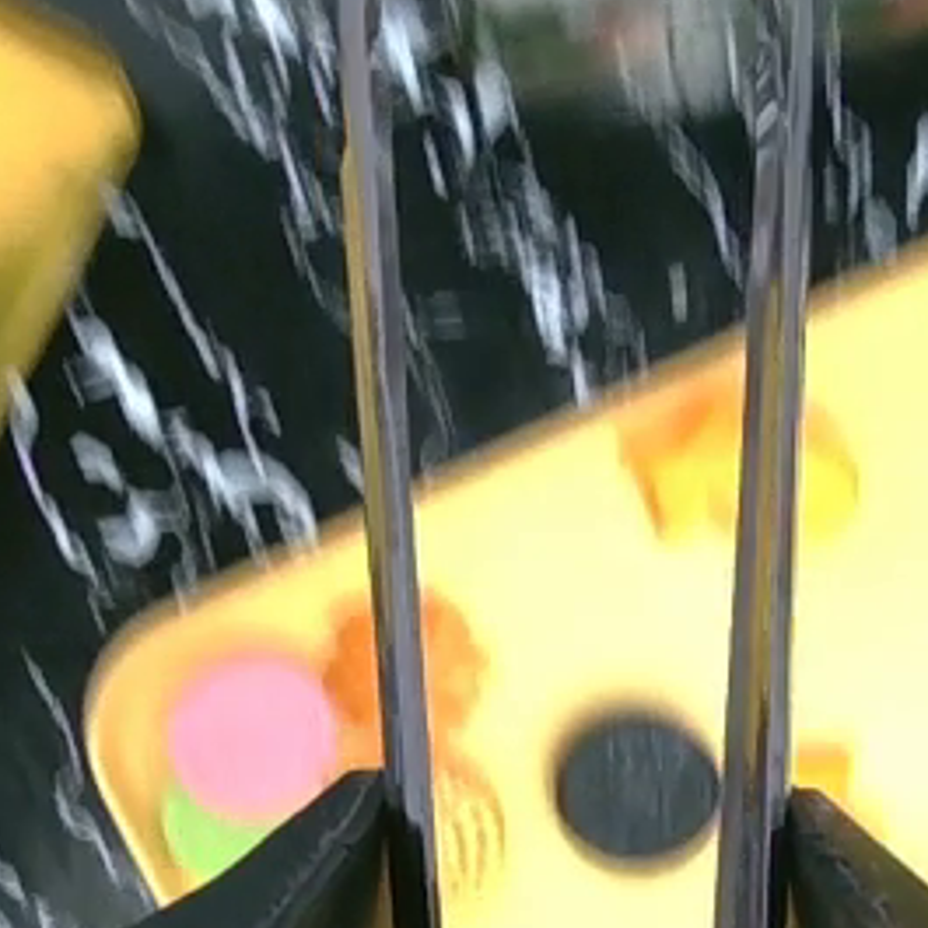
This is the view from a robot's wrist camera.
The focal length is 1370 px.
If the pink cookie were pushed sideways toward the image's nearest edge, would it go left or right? left
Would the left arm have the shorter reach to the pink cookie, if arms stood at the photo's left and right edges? yes
